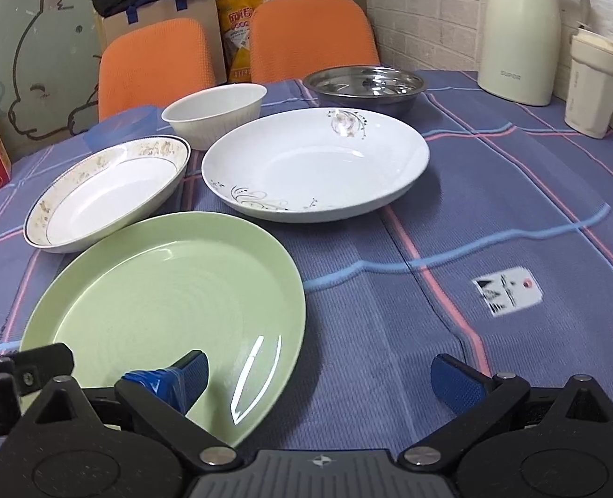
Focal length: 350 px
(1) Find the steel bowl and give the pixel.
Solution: (365, 87)
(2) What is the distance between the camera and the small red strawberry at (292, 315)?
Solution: not found
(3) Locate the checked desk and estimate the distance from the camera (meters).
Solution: (488, 225), 0.218 m
